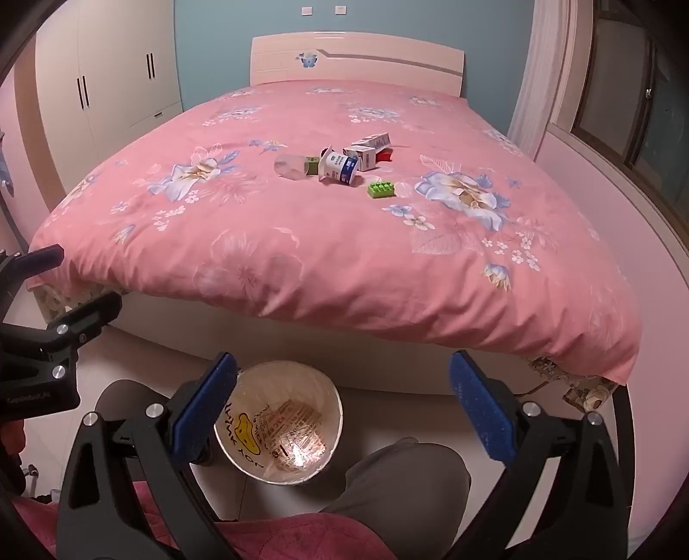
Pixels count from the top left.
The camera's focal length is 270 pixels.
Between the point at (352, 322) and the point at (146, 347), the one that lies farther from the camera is the point at (146, 347).
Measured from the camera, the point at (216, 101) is 50.6 inches away.
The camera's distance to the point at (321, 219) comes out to 13.9 inches.
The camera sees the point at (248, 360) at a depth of 26.8 inches.
